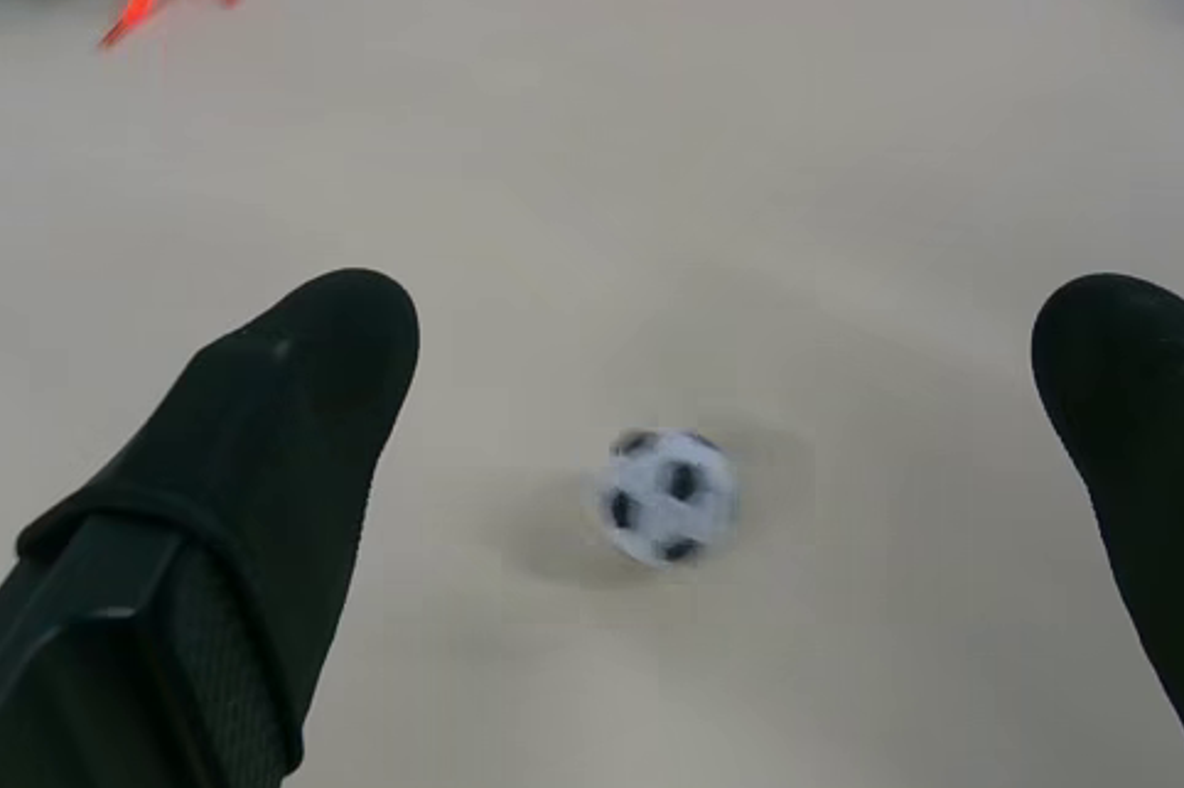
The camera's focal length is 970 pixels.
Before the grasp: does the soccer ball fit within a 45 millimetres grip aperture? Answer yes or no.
yes
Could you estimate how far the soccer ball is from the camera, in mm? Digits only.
153
